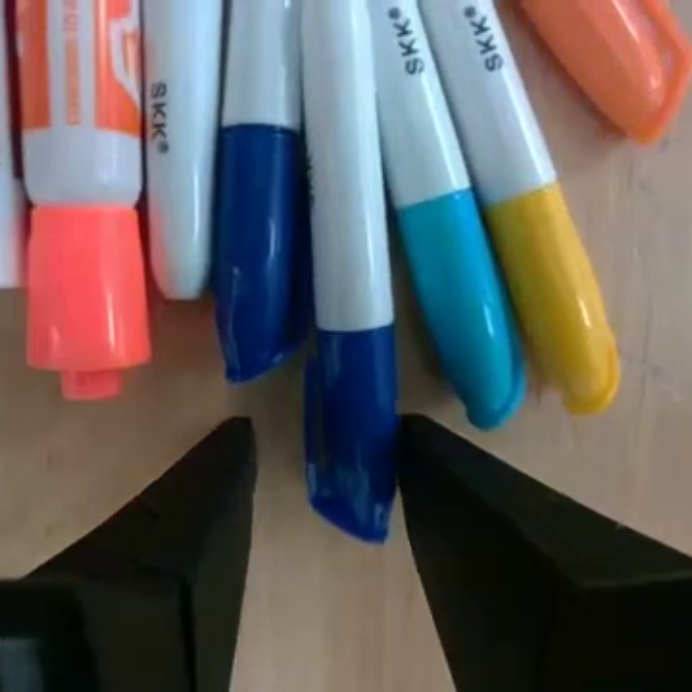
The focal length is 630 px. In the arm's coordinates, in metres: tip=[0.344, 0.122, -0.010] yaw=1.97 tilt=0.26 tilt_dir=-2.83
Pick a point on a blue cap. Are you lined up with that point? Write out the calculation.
Blue cap: pixel (348, 373)
Going straight down, the gripper lands at: (338, 452)
Gap right in the picture ~ 0.000 m
Gap up in the picture ~ 0.016 m
Picture right, in the arm's axes = (cos(yaw), sin(yaw)) = (cos(1.97), sin(1.97)) = (-0.389, 0.921)
Picture up, in the arm's axes = (-sin(yaw), cos(yaw)) = (-0.921, -0.389)
Move = gap right * picture right + gap up * picture up = 0.000 * (-0.389, 0.921) + 0.016 * (-0.921, -0.389) = (-0.015, -0.006) m
Target = tip + move = (0.344, 0.122) + (-0.015, -0.006) = (0.329, 0.116) m
Distance to move = sqrt((-0.015)**2 + (-0.006)**2) = 0.016 m
Lined up (within 0.02 m)? 0.016 < 0.02, so yes
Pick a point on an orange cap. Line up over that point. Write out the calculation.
Orange cap: pixel (89, 329)
Going straight down, the gripper lands at: (338, 452)
Gap right in the picture ~ -0.037 m
Gap up in the picture ~ 0.023 m
Picture right, in the arm's axes = (cos(yaw), sin(yaw)) = (cos(1.97), sin(1.97)) = (-0.389, 0.921)
Picture up, in the arm's axes = (-sin(yaw), cos(yaw)) = (-0.921, -0.389)
Move = gap right * picture right + gap up * picture up = -0.037 * (-0.389, 0.921) + 0.023 * (-0.921, -0.389) = (-0.007, -0.043) m
Target = tip + move = (0.344, 0.122) + (-0.007, -0.043) = (0.337, 0.079) m
Distance to move = sqrt((-0.007)**2 + (-0.043)**2) = 0.044 m
Lined up before the move (within 0.02 m)? 0.044 >= 0.02, so no
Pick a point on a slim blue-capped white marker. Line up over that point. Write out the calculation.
Slim blue-capped white marker: pixel (456, 270)
Going straight down, the gripper lands at: (338, 452)
Gap right in the picture ~ 0.017 m
Gap up in the picture ~ 0.032 m
Picture right, in the arm's axes = (cos(yaw), sin(yaw)) = (cos(1.97), sin(1.97)) = (-0.389, 0.921)
Picture up, in the arm's axes = (-sin(yaw), cos(yaw)) = (-0.921, -0.389)
Move = gap right * picture right + gap up * picture up = 0.017 * (-0.389, 0.921) + 0.032 * (-0.921, -0.389) = (-0.036, 0.003) m
Target = tip + move = (0.344, 0.122) + (-0.036, 0.003) = (0.308, 0.125) m
Distance to move = sqrt((-0.036)**2 + 0.003**2) = 0.036 m
Lined up before the move (within 0.02 m)? 0.036 >= 0.02, so no
